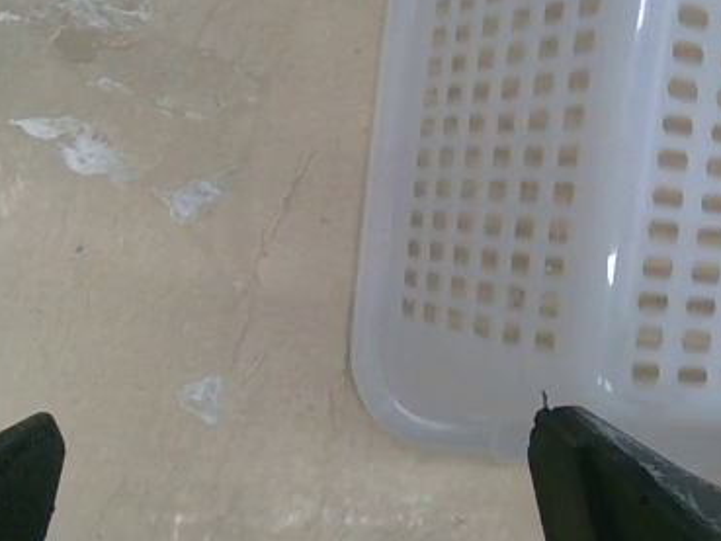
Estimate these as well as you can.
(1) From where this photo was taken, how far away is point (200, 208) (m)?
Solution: 0.290
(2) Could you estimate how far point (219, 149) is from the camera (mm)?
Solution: 290
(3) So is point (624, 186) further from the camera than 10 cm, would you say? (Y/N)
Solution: Y.
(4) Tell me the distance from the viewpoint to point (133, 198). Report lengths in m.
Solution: 0.283
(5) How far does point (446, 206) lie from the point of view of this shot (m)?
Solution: 0.287
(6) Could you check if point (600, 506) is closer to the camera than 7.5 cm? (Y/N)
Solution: N.
